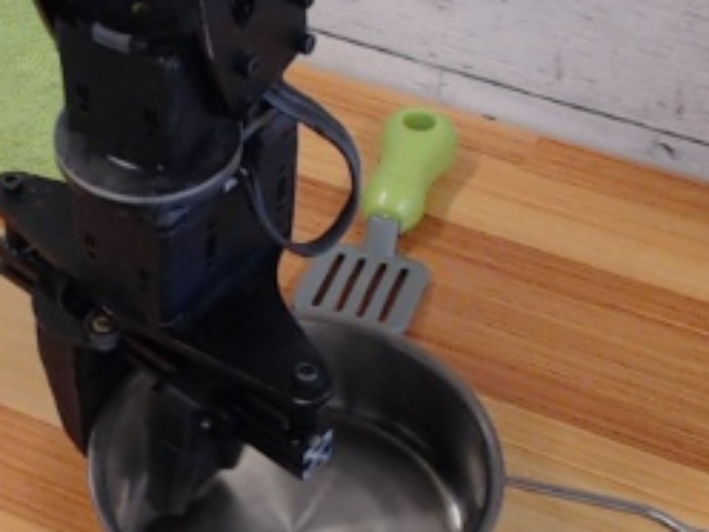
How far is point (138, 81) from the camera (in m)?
0.340
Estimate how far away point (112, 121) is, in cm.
35.2
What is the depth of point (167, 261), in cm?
37.2
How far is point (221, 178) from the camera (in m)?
0.359
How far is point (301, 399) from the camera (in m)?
0.376
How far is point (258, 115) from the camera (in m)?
0.373
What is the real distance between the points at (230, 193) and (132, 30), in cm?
5.3
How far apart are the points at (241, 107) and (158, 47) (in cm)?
2.4
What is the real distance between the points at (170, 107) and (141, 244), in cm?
4.1
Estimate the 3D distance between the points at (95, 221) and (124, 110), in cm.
3.9
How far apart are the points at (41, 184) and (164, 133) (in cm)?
8.1
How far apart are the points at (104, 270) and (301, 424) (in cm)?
5.6
